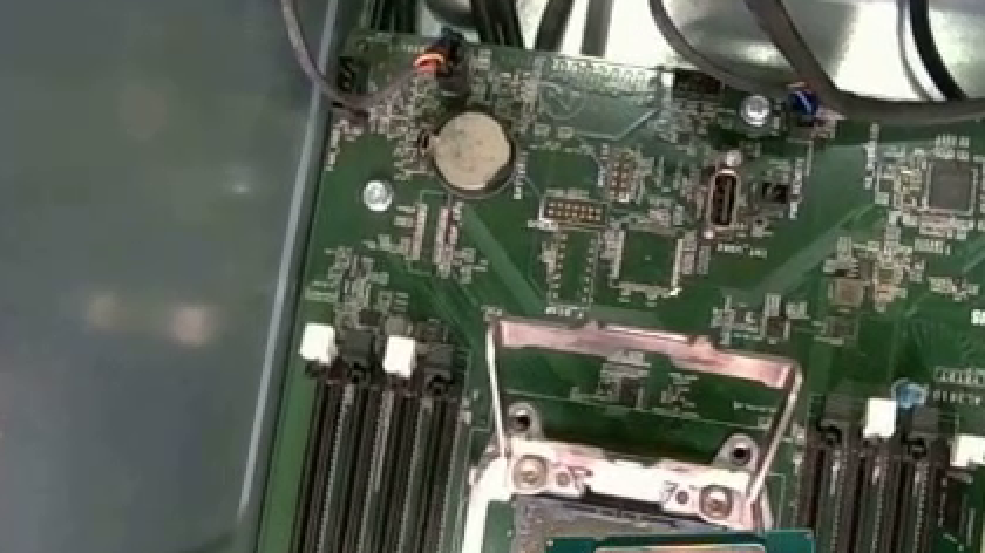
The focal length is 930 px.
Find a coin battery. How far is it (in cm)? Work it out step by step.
Position in the image: (474, 151)
Edge pixels: (444, 124), (504, 183)
Span in the image = sqrt((504 - 444)^2 + (183 - 124)^2) = 84 px
Physical span: about 2.2 cm
Distance from the camera = focal length * physical span / span in the image = 930 * 2.2 / 84 = 24.4 cm
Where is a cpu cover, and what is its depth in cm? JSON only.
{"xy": [639, 333], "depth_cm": 23.3}
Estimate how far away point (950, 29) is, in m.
0.251
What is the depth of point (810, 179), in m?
0.238
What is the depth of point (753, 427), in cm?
23.4
